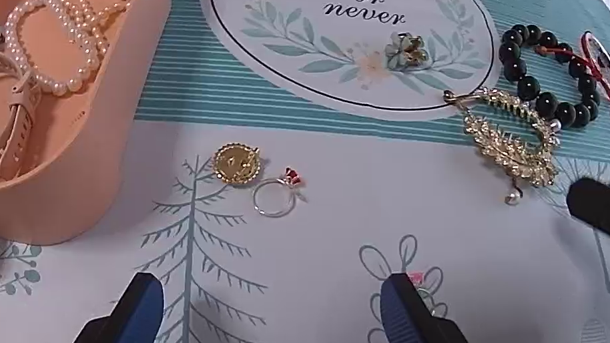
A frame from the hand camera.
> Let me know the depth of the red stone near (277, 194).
about 17.2cm
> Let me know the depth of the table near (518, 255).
about 17.0cm
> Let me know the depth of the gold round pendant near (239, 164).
about 17.3cm
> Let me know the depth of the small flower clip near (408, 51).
about 21.5cm
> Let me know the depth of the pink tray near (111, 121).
about 15.1cm
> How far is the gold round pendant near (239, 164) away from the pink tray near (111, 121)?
about 5.6cm
